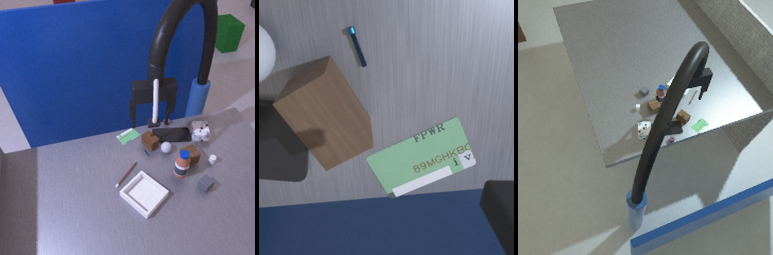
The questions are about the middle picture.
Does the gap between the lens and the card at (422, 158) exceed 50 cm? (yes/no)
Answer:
No.
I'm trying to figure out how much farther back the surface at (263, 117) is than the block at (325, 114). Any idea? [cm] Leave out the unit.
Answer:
3.7
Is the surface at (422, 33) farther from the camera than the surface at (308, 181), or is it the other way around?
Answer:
surface at (308, 181)
